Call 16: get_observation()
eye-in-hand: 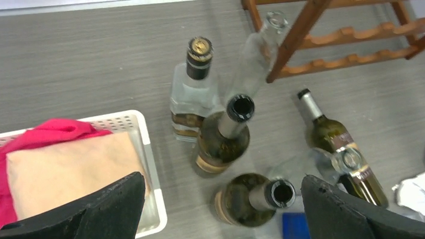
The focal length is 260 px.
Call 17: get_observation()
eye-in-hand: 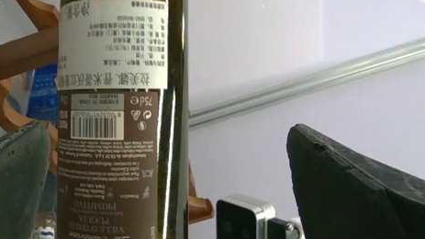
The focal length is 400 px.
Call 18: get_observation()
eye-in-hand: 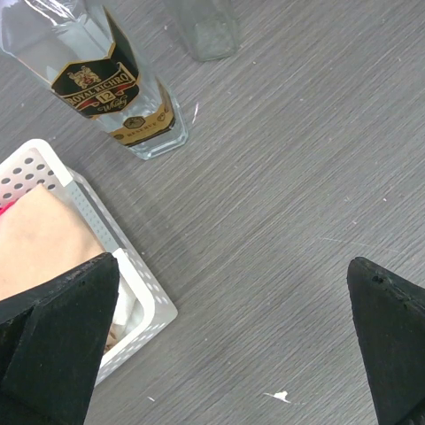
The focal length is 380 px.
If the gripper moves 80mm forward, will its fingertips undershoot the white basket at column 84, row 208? Yes
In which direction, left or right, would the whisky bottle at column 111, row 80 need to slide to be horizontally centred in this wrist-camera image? right
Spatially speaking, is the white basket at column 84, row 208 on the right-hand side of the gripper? No
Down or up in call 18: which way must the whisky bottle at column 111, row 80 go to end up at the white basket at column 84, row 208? down
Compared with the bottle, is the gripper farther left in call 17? No
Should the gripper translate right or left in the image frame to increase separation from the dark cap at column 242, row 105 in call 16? left
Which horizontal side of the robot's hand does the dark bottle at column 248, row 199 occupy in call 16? right
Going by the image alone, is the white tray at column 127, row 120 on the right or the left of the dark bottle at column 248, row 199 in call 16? left
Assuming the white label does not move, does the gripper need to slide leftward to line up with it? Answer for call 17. Yes
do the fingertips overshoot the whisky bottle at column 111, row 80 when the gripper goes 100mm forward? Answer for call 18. No
